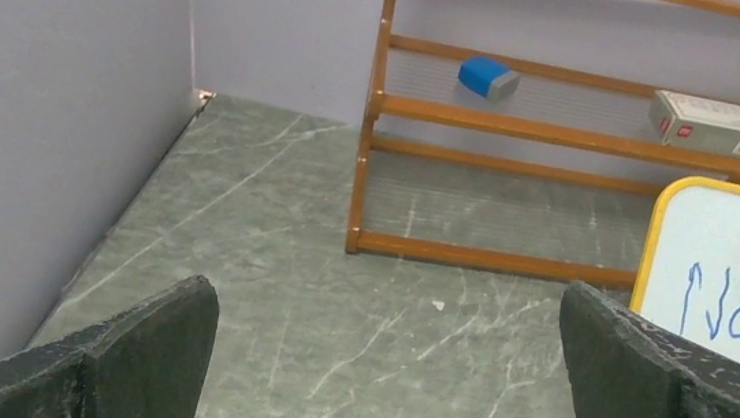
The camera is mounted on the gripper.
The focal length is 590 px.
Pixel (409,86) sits 592 mm from the camera.
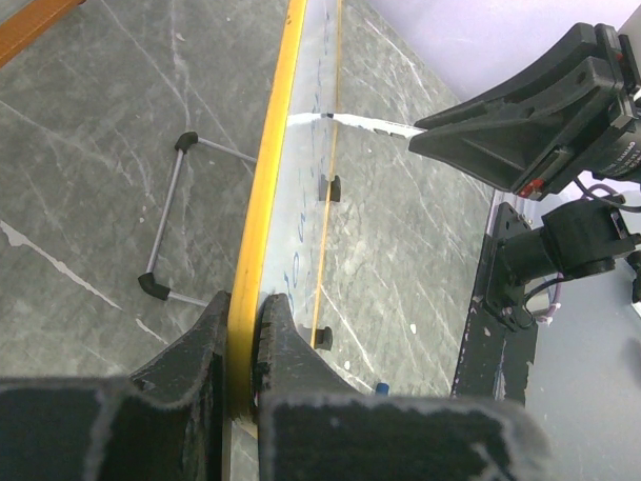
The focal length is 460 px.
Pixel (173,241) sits 356 mm from the camera.
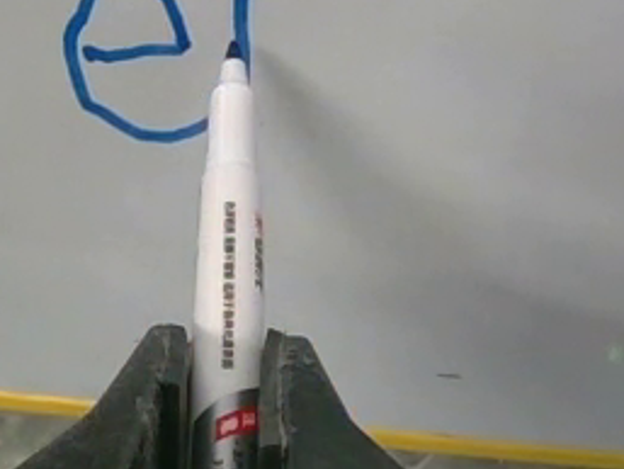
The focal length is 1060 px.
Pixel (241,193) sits 156 mm from the camera.
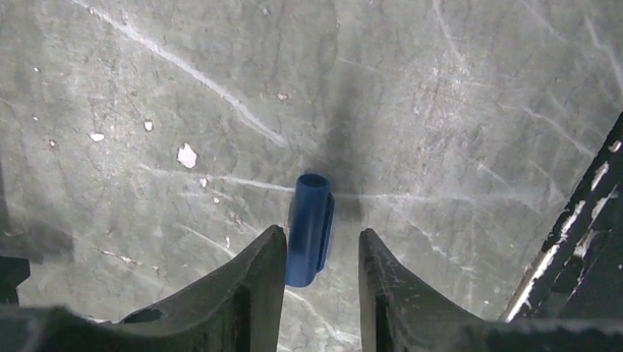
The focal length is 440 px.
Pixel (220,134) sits 143 mm from the camera.
